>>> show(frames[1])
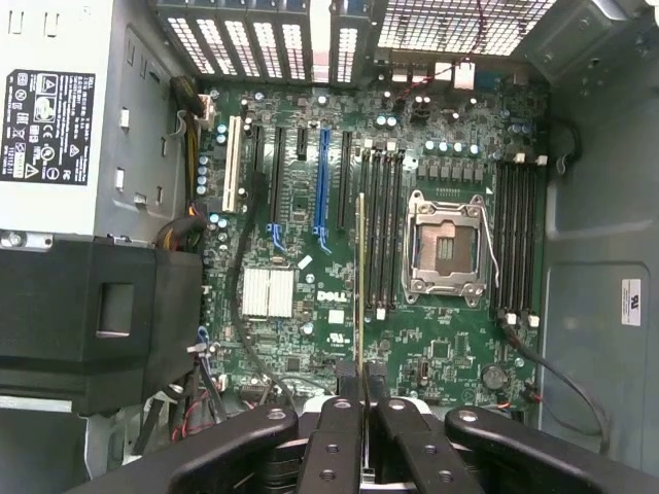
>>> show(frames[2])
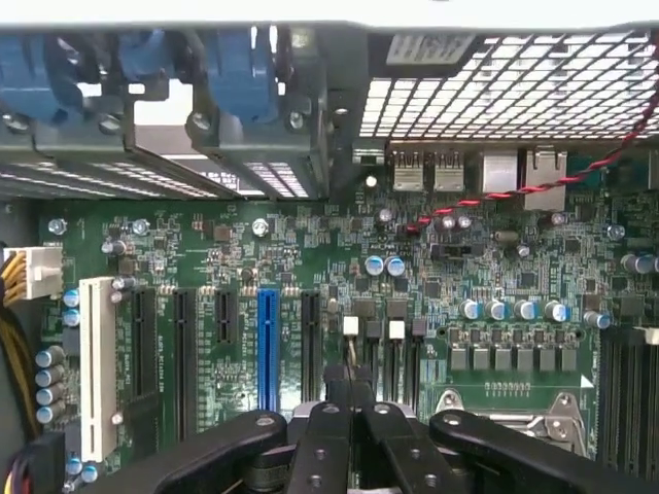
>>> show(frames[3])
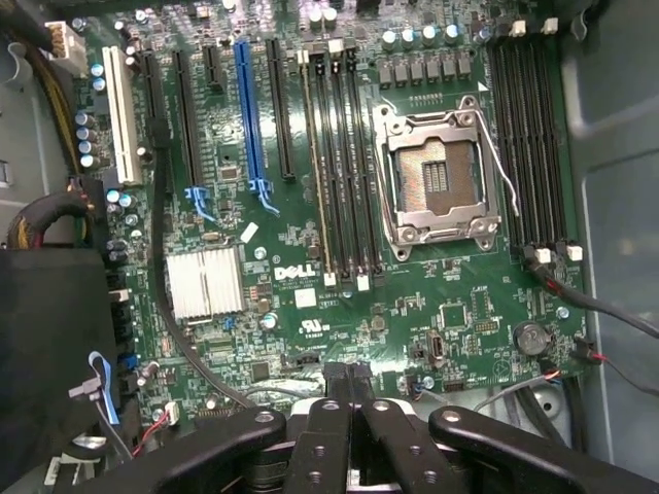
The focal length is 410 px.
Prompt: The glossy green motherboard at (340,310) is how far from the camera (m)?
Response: 0.270m.

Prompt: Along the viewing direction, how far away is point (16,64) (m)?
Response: 0.220m.

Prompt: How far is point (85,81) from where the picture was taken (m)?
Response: 0.266m.

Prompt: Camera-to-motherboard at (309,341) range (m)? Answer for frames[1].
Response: 0.369m.

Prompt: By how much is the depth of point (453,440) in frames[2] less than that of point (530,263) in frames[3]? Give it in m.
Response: 0.161m.

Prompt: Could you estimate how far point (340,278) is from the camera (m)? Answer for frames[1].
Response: 0.371m.

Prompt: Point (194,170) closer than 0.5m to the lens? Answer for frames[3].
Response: Yep.

